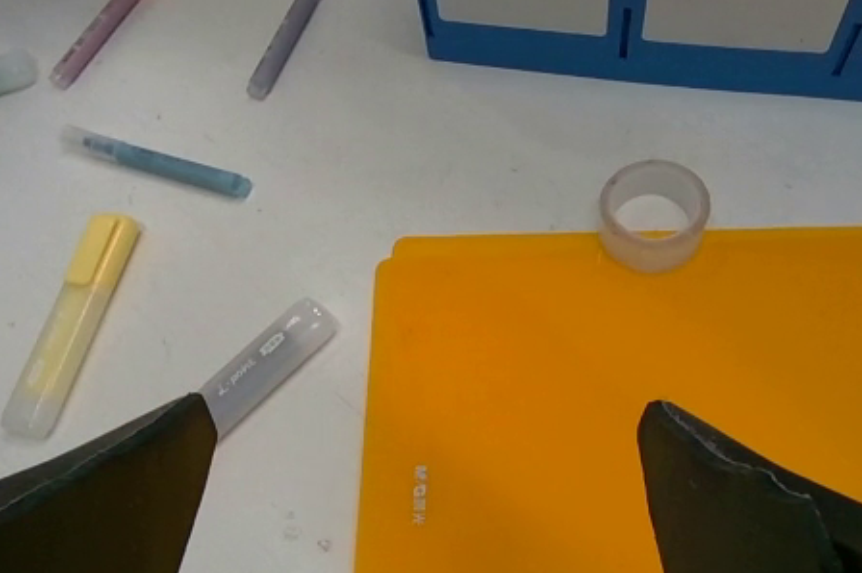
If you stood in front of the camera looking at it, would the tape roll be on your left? yes
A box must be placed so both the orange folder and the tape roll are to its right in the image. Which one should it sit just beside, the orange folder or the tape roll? the tape roll
